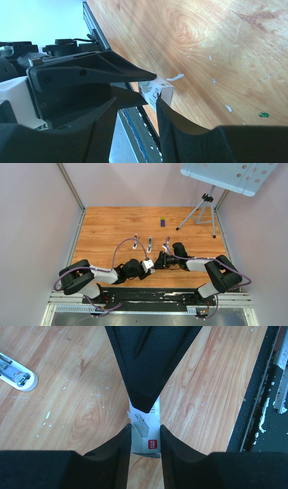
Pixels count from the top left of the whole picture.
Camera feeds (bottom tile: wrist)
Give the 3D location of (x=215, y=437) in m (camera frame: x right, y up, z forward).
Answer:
(0.080, -0.033, 0.171)

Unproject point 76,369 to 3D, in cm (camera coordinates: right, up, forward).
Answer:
(-9.1, 5.1, 18.8)

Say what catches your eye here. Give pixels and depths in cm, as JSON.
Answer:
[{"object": "small white box", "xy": [146, 430], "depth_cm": 13.6}]

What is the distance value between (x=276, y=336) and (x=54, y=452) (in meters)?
0.283

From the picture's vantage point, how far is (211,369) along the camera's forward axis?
0.615 feet

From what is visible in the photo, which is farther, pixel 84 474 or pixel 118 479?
pixel 118 479

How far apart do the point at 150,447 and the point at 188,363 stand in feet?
0.397

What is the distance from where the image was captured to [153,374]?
0.086m

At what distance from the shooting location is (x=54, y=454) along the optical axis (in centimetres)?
3.4

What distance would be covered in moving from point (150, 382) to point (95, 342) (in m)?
0.149

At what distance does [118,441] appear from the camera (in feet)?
0.321

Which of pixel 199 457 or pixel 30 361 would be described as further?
pixel 30 361

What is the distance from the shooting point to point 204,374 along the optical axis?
186 millimetres

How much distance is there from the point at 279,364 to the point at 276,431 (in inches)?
3.48

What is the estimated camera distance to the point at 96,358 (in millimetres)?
191

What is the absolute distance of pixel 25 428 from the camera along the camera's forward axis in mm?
174

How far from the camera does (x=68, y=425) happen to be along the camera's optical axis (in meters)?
0.175

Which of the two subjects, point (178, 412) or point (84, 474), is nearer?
point (84, 474)
